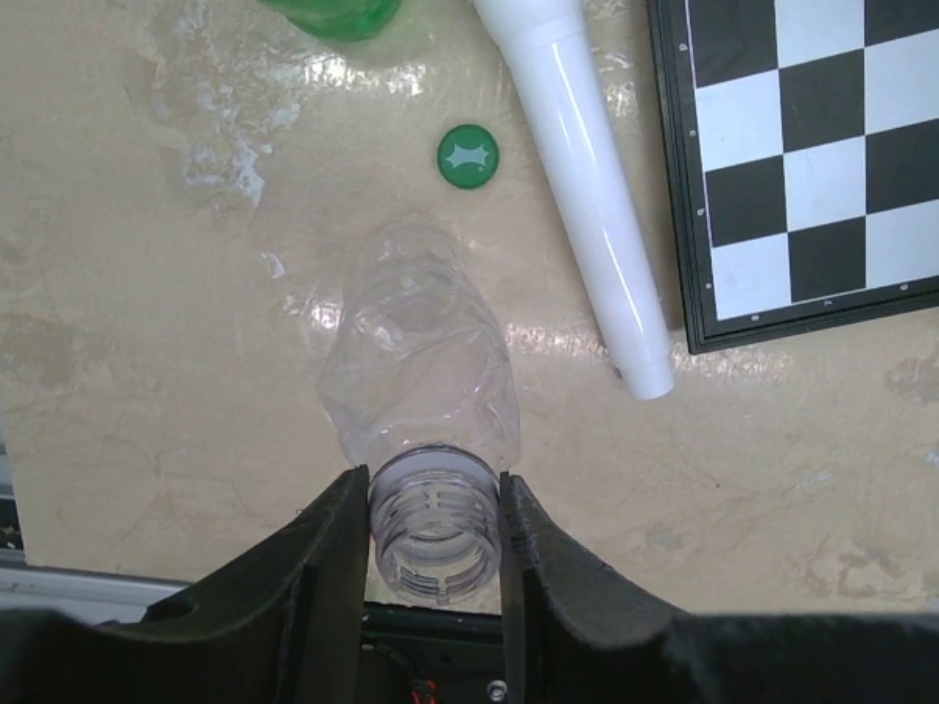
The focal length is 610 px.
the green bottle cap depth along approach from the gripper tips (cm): 18.8
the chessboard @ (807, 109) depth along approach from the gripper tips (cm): 18.3
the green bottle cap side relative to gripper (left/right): right
